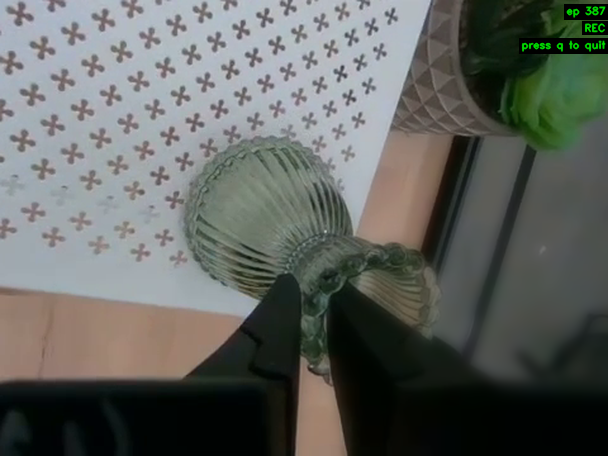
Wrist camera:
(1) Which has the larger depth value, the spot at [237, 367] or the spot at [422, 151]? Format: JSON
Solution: {"value": "spot at [422, 151]"}
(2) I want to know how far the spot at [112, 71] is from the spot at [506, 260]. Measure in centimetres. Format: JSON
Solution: {"value_cm": 200.7}
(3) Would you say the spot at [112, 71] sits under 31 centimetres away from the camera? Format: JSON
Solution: {"value": true}
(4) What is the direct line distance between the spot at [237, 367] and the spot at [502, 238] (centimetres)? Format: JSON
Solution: {"value_cm": 198.8}
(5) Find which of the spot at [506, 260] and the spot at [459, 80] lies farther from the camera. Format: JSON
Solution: {"value": "spot at [506, 260]"}
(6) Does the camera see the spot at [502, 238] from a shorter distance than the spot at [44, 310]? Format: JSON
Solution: {"value": false}
